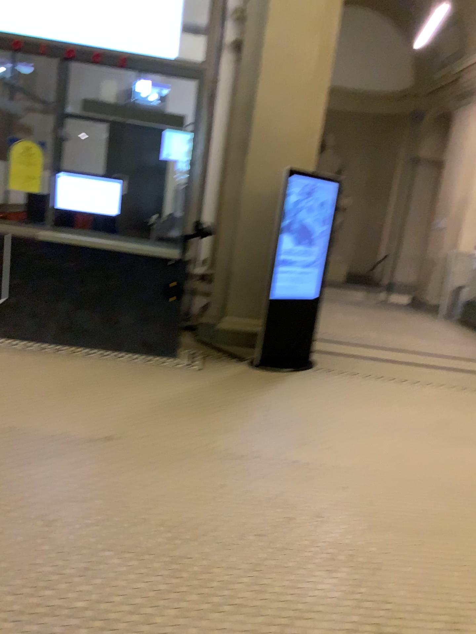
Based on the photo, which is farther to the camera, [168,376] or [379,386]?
[379,386]

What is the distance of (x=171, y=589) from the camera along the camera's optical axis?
1.90 meters

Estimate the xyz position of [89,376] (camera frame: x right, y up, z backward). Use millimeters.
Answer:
(-1097, -493, -3895)

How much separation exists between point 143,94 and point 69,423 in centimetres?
301

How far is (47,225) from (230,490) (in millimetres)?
3000

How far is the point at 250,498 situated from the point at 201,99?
10.8 ft

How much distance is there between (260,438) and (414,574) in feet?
4.20

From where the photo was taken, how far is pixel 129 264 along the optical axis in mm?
4605

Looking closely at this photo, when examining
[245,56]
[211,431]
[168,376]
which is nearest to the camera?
[211,431]

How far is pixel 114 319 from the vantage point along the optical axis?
15.4ft

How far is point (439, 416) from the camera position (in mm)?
4070

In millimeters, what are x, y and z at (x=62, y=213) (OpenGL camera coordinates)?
(-1549, 859, -4645)

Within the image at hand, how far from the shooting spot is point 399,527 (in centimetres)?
249

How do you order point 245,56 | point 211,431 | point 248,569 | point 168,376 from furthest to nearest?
1. point 245,56
2. point 168,376
3. point 211,431
4. point 248,569

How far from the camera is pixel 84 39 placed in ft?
14.9

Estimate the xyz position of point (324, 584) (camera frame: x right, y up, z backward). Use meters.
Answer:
(0.34, -1.07, -2.04)

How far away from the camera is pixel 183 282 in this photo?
4.64 meters

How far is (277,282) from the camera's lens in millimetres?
4816

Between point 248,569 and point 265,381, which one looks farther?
point 265,381

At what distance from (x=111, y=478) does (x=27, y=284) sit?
2563 millimetres

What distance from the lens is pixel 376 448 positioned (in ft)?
11.0

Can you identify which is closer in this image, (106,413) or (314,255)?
(106,413)

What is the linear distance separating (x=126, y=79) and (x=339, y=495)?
3822mm
